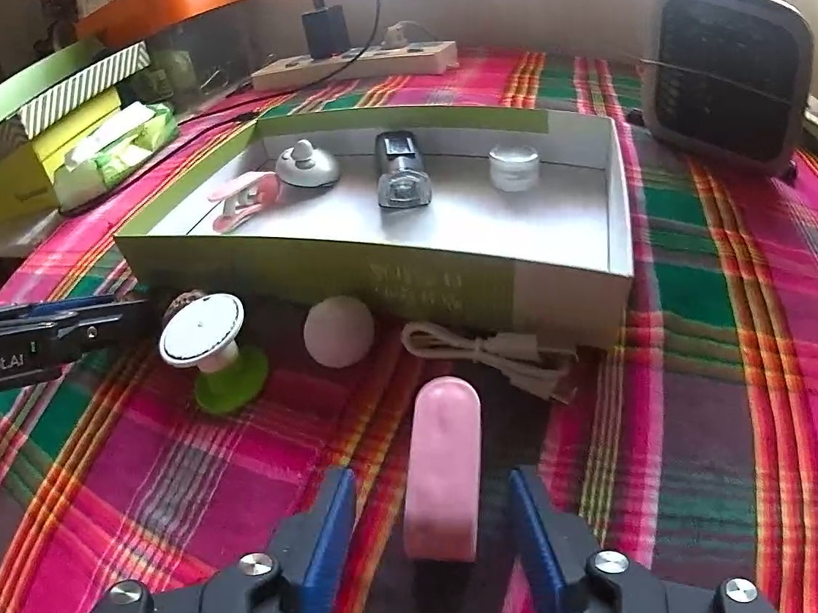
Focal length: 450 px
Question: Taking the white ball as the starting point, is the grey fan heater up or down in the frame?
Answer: Up.

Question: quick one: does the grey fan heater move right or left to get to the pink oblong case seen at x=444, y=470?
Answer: Left.

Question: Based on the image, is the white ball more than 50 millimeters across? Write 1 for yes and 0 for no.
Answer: 0

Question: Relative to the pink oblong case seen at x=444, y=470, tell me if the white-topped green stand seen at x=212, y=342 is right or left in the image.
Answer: Left.

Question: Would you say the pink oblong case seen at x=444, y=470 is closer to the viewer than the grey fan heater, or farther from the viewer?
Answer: Closer.

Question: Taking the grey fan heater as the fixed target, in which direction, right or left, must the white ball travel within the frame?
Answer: Right.

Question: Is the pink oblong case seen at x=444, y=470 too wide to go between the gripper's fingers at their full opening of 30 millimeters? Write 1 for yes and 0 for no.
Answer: 0

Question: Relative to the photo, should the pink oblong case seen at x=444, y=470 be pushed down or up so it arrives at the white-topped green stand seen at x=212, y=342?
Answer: Up.

